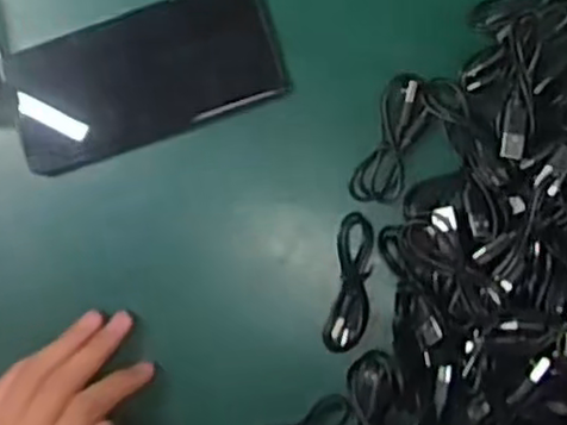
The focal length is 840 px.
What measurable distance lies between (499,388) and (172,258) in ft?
0.663

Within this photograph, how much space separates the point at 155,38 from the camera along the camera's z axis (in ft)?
1.606

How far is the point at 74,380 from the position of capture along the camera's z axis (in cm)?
48.3

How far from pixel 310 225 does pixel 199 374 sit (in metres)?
0.110

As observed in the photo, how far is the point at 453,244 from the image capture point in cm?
45.7

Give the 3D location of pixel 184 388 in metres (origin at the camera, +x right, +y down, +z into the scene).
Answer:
(-0.059, 0.105, 0.500)

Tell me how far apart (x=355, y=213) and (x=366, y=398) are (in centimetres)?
10.6

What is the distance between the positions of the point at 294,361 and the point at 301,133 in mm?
133

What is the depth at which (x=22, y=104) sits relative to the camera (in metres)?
0.493

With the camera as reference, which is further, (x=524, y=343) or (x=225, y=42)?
(x=225, y=42)

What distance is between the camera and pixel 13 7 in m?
0.515

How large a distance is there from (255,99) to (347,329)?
0.472 feet

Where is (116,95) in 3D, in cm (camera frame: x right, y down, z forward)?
(-9.9, -6.9, 49.6)

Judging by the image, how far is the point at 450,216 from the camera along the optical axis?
45.7cm

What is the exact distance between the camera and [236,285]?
500 millimetres

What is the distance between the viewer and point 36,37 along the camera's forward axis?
1.684 ft

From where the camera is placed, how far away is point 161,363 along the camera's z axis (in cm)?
50.3

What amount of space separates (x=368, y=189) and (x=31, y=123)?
202mm

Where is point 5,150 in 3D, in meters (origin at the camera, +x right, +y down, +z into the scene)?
(-0.165, -0.037, 0.500)

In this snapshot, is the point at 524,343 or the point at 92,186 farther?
the point at 92,186
